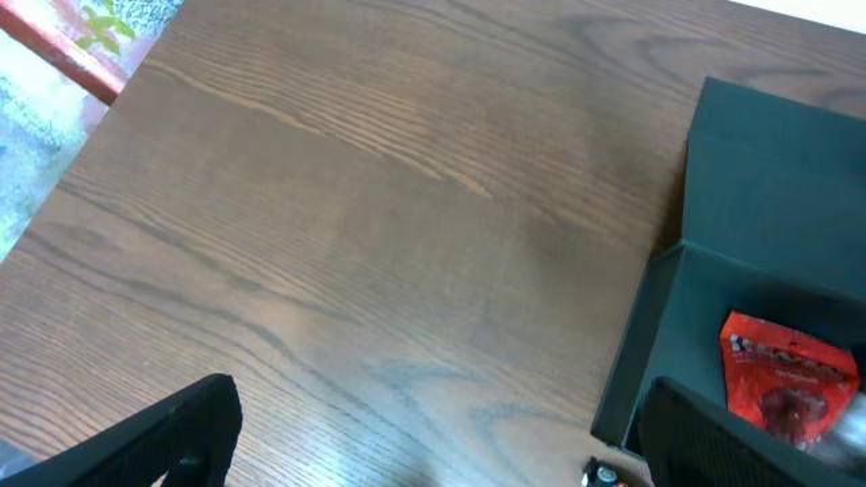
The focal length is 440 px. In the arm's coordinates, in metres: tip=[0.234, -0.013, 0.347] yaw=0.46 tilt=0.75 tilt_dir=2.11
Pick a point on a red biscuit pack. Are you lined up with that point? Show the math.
Red biscuit pack: pixel (792, 379)
Where the gripper would land, going straight down: (458, 380)
Error right in the image ≈ 0.286 m
Error up in the image ≈ 0.003 m
Image right, in the arm's axes = (cos(yaw), sin(yaw)) = (cos(0.46), sin(0.46)) = (0.896, 0.444)
Image up, in the arm's axes = (-sin(yaw), cos(yaw)) = (-0.444, 0.896)
Move = error right × image right + error up × image up = 0.286 × (0.896, 0.444) + 0.003 × (-0.444, 0.896) = (0.255, 0.130) m
Target = tip + move = (0.234, -0.013) + (0.255, 0.130) = (0.489, 0.117) m
Distance to move = √(0.255² + 0.130²) = 0.286 m
Lined up (within 0.02 m)? 0.286 ≥ 0.02, so no
